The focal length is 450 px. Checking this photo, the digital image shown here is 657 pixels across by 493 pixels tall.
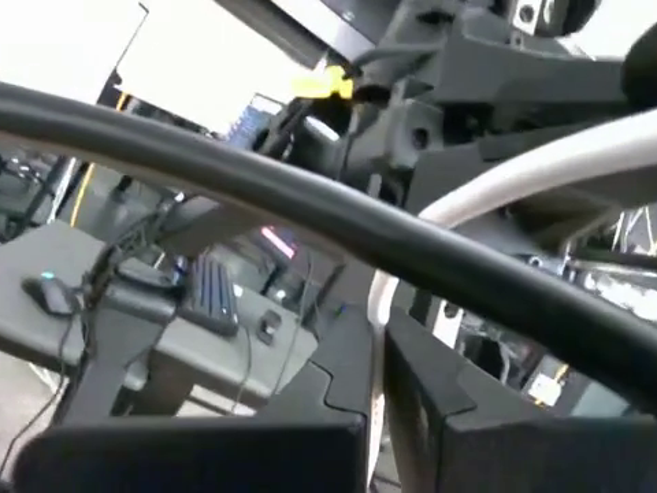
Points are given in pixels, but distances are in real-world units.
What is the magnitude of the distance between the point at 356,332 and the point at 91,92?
307.7cm

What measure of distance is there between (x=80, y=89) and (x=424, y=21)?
291.5 cm

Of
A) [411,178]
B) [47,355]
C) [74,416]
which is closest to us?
[411,178]

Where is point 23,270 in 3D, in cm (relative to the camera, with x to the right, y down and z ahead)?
(-59.1, 4.6, 85.6)

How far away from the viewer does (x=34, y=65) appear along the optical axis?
7.690 feet

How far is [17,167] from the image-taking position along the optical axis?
294.7cm

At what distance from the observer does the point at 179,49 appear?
117.65 inches

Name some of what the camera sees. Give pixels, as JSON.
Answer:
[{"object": "white strand", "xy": [571, 158]}]

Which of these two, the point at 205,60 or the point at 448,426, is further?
the point at 205,60

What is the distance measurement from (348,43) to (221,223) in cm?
310.3

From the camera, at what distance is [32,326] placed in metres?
0.714

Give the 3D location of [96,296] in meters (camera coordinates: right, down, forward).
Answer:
(-0.220, 0.047, 0.418)

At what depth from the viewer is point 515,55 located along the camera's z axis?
119mm

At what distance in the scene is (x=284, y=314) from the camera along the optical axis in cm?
130.3

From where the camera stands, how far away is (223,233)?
0.374m

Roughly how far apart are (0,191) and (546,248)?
11.798ft

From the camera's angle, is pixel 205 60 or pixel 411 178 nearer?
pixel 411 178

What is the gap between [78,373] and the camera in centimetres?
42.4
